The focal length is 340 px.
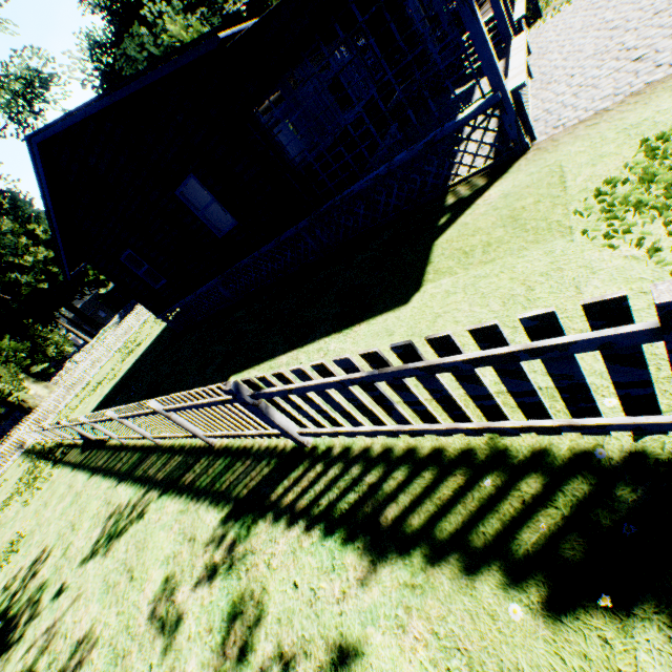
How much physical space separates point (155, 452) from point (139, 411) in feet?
5.67

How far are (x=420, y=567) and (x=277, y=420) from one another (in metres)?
2.09

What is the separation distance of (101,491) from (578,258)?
10167mm

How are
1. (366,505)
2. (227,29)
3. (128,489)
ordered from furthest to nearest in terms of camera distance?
(128,489)
(227,29)
(366,505)

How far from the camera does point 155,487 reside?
6199 millimetres

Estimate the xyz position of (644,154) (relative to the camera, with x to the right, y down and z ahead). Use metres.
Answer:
(3.55, -2.09, 3.87)

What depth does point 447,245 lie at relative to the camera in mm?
5355

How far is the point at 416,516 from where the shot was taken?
278 centimetres

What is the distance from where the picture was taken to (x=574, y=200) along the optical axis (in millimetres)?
4145

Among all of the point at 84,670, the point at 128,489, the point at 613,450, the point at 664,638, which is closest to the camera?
the point at 664,638

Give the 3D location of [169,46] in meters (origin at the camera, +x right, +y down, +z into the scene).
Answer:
(-16.13, -28.03, 32.56)

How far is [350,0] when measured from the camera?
16.8ft

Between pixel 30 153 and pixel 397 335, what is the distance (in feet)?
36.4

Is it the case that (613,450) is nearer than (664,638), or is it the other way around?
(664,638)

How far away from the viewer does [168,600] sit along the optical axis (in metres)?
3.99

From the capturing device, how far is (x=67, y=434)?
41.9 ft

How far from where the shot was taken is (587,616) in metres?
1.82

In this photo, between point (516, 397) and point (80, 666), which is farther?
point (80, 666)

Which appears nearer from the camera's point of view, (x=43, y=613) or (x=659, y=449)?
(x=659, y=449)

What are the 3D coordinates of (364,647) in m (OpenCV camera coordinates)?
(0.21, 2.21, 2.39)

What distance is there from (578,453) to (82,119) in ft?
35.6

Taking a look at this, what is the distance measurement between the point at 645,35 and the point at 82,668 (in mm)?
12749

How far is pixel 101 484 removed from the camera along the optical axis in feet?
26.9
